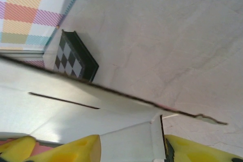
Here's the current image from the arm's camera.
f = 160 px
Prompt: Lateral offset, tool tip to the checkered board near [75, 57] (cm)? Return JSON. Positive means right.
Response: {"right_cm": -15.7}

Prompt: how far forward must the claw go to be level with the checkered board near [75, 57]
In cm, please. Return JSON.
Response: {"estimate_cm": 37.7}

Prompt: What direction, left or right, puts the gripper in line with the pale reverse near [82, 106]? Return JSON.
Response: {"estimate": "left"}

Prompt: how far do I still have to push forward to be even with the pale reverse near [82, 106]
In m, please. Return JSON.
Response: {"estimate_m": 0.014}

